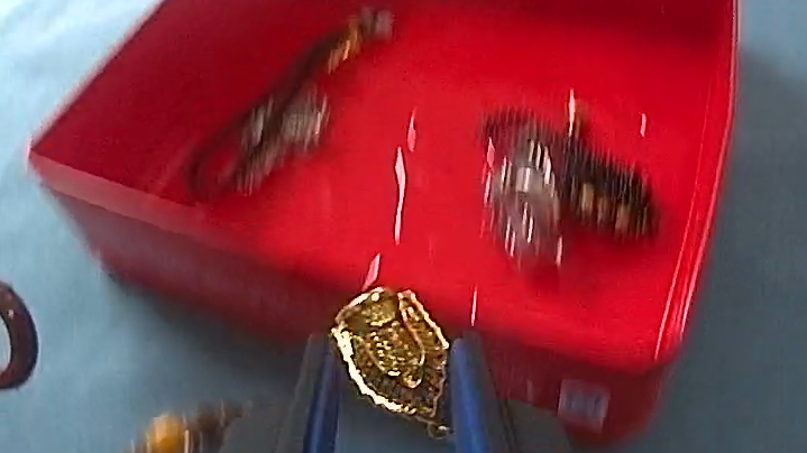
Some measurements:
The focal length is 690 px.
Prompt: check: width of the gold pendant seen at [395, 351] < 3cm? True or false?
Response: True

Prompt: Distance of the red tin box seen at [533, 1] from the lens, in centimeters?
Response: About 37cm

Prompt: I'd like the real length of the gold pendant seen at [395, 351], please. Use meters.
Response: About 0.03m

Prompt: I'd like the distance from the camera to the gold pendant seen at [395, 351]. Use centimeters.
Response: About 13cm

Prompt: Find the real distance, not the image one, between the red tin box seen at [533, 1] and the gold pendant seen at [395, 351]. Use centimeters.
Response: About 28cm

